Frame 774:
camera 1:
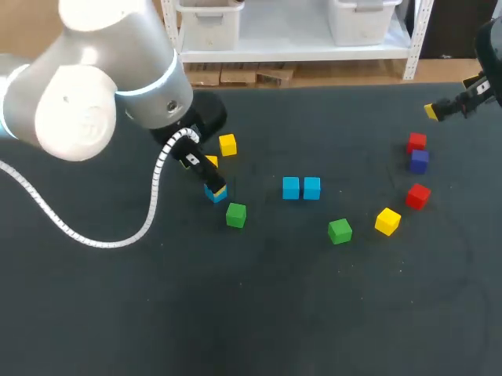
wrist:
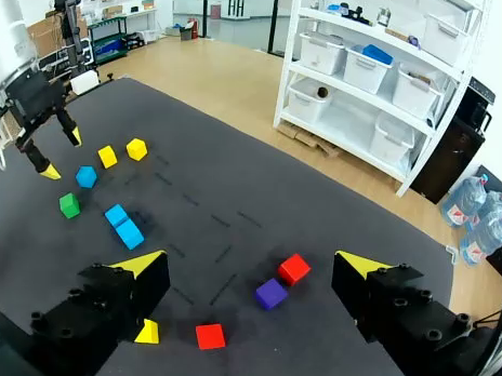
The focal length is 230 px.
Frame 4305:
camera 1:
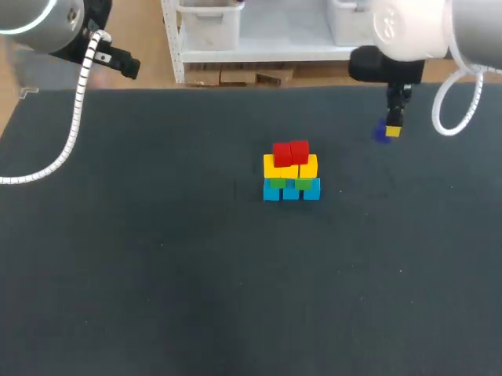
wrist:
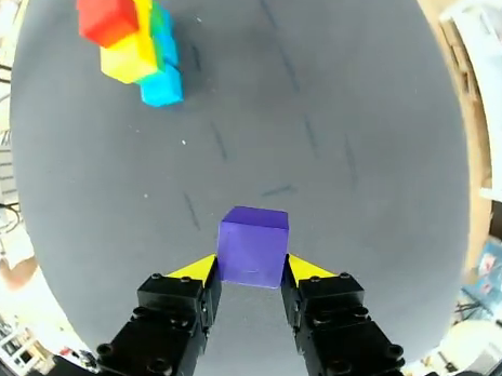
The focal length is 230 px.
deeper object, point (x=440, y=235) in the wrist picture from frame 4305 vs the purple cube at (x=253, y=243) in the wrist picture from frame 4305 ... point (x=440, y=235) in the wrist picture from frame 4305
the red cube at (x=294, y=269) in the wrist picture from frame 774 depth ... 1 foot
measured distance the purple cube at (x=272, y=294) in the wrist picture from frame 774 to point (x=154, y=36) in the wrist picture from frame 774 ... 13 feet
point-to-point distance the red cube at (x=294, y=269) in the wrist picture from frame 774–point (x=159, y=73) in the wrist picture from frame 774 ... 9 feet
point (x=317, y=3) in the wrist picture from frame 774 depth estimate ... 4 feet
